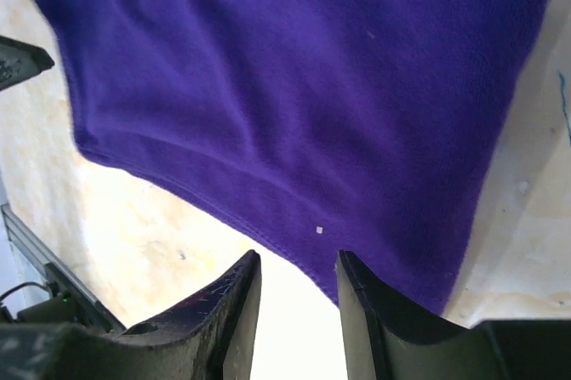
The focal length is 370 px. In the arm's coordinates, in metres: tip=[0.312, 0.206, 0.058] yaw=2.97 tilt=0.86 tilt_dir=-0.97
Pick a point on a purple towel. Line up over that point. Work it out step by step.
Purple towel: pixel (304, 110)
Where the gripper would land: (346, 234)
Gap right in the picture ~ -0.023 m
Gap up in the picture ~ 0.056 m
Picture right, in the arm's axes = (cos(yaw), sin(yaw)) = (cos(2.97), sin(2.97)) = (-0.985, 0.171)
Picture up, in the arm's axes = (-sin(yaw), cos(yaw)) = (-0.171, -0.985)
Move = gap right * picture right + gap up * picture up = -0.023 * (-0.985, 0.171) + 0.056 * (-0.171, -0.985) = (0.013, -0.059) m
New position = tip + move = (0.312, 0.206) + (0.013, -0.059) = (0.325, 0.147) m
Length of the move = sqrt(0.013**2 + (-0.059)**2) = 0.060 m
Lined up already (within 0.02 m)? 0.060 >= 0.02, so no
